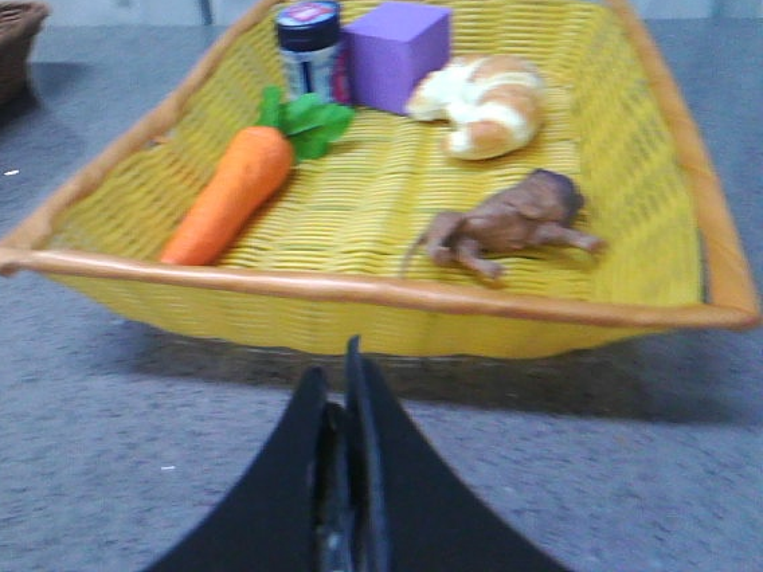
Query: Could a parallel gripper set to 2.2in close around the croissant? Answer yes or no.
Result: No.
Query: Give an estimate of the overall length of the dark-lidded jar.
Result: Approx. 2.5in.
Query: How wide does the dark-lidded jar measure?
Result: Approx. 1.7in.
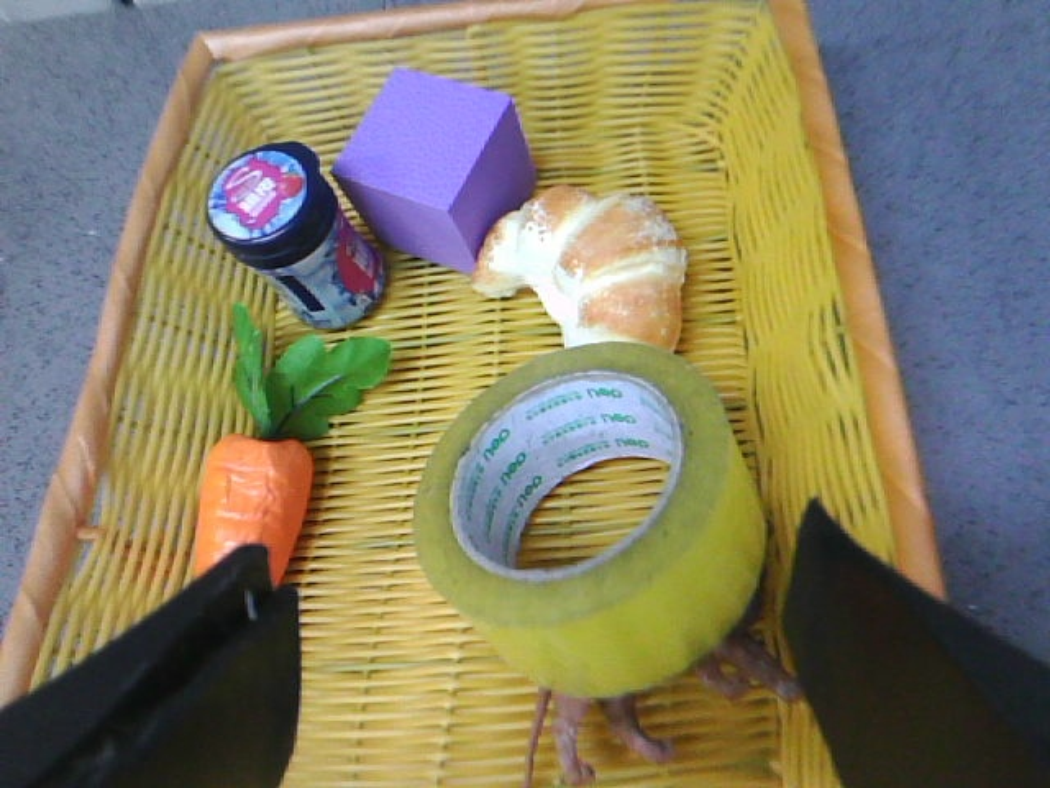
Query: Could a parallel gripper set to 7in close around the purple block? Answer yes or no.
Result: Yes.
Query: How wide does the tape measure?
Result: Approx. 4.0in.
